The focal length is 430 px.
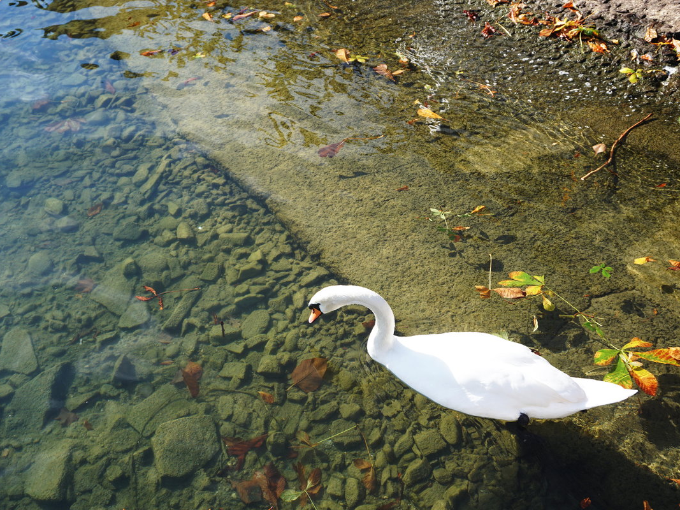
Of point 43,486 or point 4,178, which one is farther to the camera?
point 4,178

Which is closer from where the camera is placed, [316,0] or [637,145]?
[637,145]

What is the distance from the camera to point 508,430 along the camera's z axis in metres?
2.75

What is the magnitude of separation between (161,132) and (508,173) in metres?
3.67

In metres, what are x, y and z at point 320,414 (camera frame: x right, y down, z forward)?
(-0.13, 1.07, 2.91)

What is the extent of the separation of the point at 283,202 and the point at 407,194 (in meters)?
1.11

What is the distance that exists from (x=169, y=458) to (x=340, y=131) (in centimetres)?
325

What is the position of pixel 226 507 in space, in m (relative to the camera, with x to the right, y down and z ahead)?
(-0.67, 1.50, 2.56)

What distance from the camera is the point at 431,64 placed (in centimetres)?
496

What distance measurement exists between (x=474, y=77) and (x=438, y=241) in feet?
7.52

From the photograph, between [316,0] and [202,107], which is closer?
[202,107]

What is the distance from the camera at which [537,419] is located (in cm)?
276

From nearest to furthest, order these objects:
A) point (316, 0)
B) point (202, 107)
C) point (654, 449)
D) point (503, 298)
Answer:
point (654, 449) < point (503, 298) < point (202, 107) < point (316, 0)

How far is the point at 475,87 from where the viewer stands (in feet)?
15.3

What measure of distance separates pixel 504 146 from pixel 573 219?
3.20 feet

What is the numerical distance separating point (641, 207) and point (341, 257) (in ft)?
8.14

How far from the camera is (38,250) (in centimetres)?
392

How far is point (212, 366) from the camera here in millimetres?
3155

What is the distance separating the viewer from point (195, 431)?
9.33 ft

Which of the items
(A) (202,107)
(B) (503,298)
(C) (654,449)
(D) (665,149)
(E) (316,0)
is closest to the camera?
(C) (654,449)

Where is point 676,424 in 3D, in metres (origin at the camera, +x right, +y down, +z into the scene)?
(1.98, 1.00, 2.60)

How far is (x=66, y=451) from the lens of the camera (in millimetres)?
2776

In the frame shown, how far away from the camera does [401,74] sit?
4.90 m
